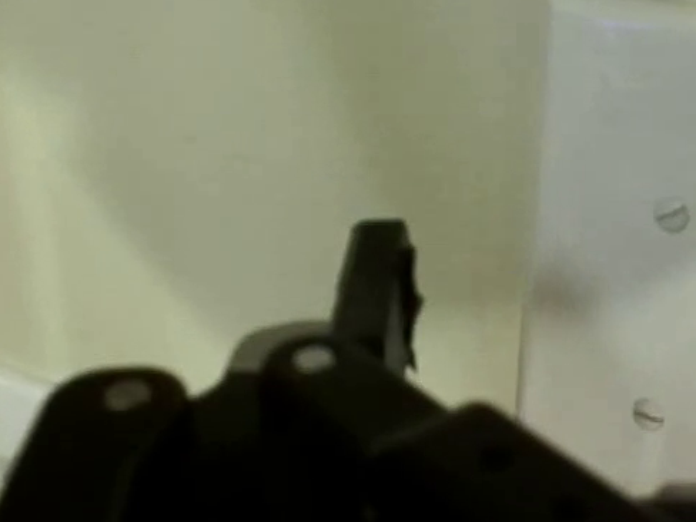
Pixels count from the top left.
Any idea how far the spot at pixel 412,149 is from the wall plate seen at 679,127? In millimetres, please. Roughly 66 mm.
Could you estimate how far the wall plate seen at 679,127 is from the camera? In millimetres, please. 190 mm, roughly.
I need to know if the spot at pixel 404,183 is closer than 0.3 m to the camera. yes
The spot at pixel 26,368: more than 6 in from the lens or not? yes
